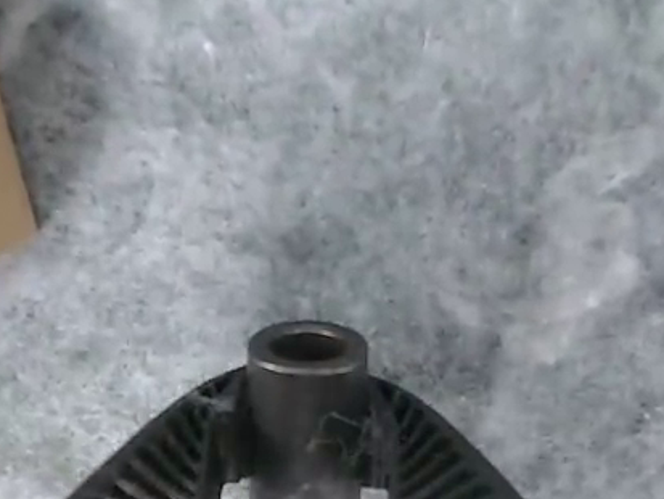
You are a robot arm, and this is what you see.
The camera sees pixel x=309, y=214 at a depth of 12.7 centimeters.
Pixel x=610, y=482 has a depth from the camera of 13.0 centimeters.
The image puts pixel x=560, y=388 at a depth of 12.8 centimeters.
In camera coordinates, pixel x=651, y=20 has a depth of 11.7 centimeters.
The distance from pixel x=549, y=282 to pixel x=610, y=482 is 3.9 centimeters.
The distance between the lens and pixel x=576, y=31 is 11.8 centimeters.
